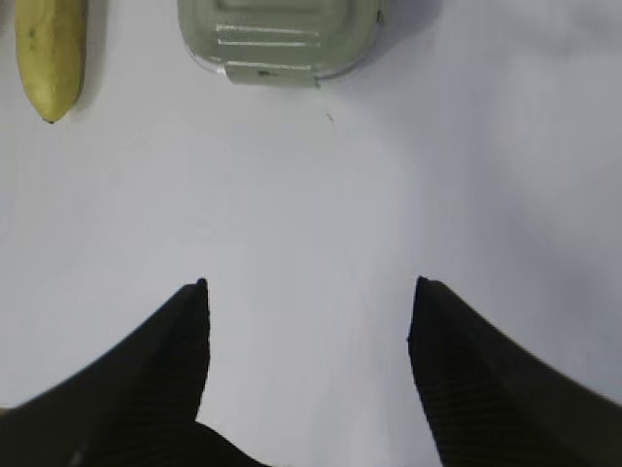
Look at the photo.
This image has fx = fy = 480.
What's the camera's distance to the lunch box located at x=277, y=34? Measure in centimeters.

22.5 centimeters

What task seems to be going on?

The open gripper seems to be moving over a table to pick something up, though it isn't clear which object.

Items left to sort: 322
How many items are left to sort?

322 items

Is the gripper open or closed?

The gripper is open.

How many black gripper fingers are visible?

Two black gripper fingers are visible.

